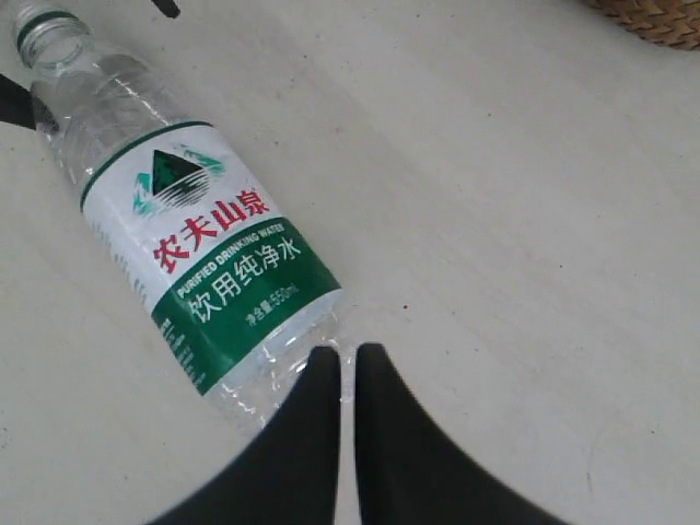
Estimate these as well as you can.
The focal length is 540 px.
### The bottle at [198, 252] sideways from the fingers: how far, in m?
0.051 m to the left or so.

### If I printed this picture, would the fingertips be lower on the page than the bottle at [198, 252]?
Yes.

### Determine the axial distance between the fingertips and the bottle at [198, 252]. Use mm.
It's 75 mm.

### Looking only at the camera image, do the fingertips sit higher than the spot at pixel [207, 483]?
Yes.

